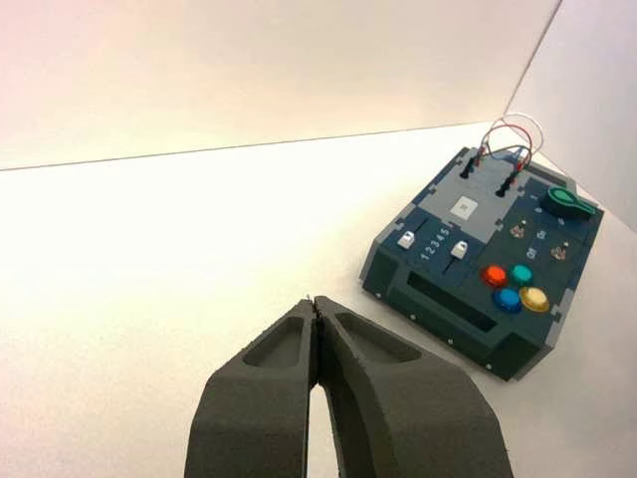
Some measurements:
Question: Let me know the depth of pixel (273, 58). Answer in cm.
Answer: 69.5 cm

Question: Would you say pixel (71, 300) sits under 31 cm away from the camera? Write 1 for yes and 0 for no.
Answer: 0

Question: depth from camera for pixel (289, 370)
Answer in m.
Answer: 0.087 m

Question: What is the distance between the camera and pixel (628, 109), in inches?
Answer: 30.3 in

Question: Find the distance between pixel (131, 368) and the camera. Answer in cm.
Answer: 44.9 cm

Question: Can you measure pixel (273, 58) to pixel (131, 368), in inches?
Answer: 20.3 in

